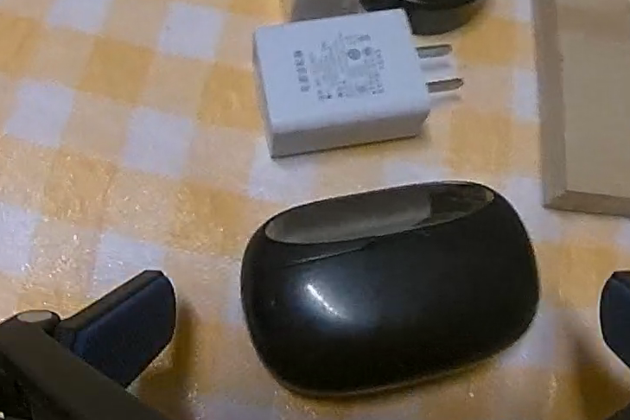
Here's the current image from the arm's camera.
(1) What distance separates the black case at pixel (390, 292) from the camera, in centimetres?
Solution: 15.7
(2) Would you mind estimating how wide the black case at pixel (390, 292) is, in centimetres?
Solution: 5.4
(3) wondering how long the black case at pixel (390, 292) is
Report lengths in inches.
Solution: 3.1
